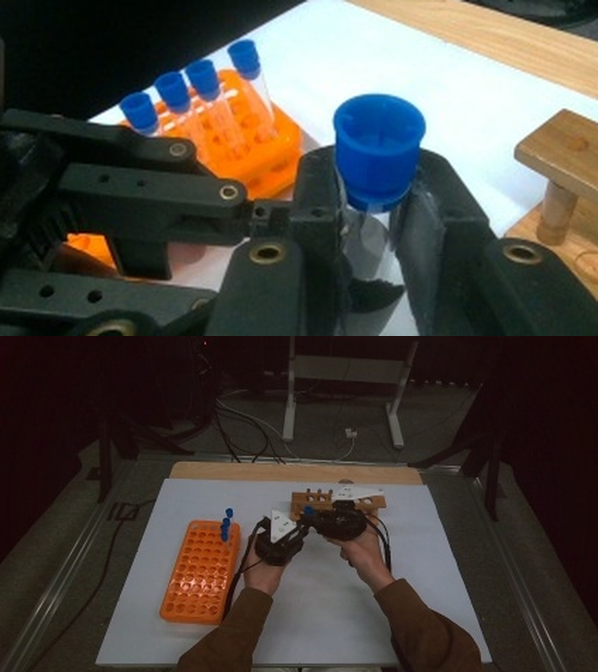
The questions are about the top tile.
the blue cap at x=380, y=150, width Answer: 1.2 cm
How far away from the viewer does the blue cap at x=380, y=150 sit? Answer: 6.6 cm
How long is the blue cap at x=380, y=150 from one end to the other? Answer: 2.0 cm
